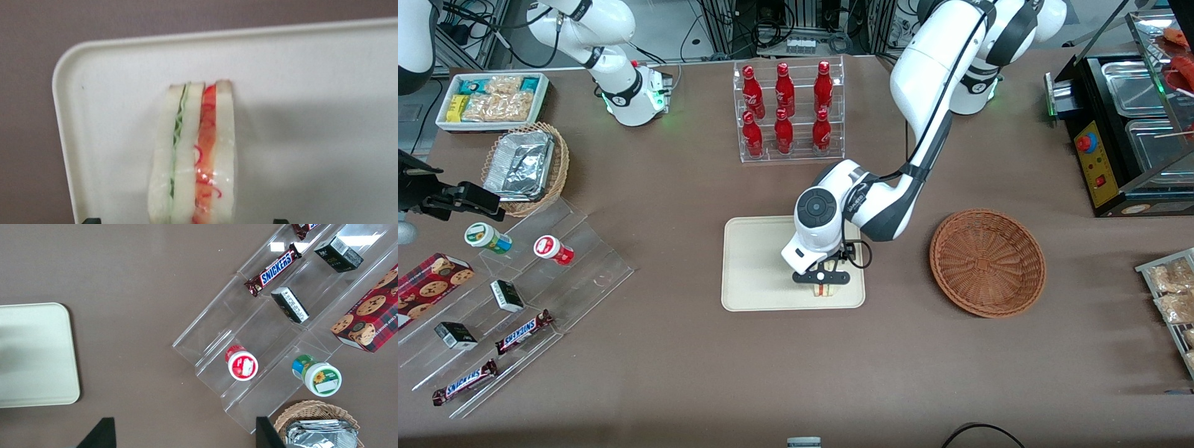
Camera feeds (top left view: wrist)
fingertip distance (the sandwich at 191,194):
22 mm
